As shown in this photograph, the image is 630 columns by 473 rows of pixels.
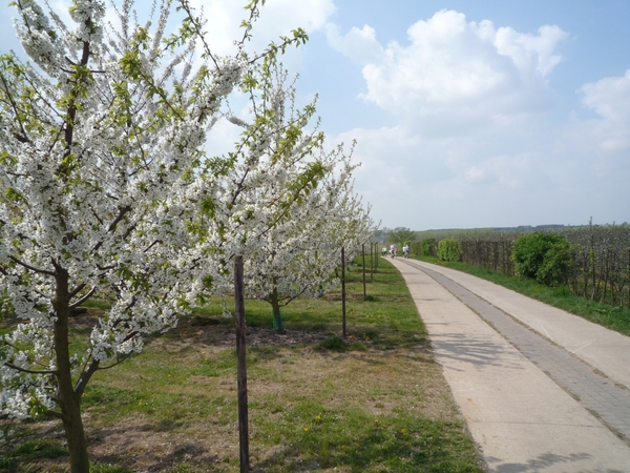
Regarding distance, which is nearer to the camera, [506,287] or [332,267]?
[332,267]

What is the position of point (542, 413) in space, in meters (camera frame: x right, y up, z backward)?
(2.74, -2.14, -4.95)

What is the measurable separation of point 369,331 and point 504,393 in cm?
383

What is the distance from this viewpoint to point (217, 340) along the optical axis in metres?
8.75

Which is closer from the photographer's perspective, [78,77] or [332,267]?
[78,77]

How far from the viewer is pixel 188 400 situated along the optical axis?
5.50 m

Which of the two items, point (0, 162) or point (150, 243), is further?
point (150, 243)

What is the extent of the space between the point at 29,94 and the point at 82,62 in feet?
1.71

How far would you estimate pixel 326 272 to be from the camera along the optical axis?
9664mm

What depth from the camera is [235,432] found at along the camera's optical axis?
4605 mm

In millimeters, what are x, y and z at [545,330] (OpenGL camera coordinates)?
(5133, -2093, -9141)

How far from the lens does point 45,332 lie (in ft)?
12.3

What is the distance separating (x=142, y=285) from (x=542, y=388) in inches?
217

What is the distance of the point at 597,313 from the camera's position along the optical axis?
33.8 feet

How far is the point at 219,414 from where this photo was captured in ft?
16.6

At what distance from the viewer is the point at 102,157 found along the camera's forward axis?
170 inches

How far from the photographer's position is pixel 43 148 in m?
2.99

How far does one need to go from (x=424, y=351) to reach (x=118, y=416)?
5256mm

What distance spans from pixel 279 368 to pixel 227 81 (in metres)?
4.77

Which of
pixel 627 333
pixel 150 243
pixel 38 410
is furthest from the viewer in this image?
pixel 627 333

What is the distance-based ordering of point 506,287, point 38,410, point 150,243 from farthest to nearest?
point 506,287
point 150,243
point 38,410

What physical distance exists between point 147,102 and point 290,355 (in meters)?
4.84

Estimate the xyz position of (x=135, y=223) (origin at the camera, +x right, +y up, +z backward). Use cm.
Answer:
(-158, 12, -362)
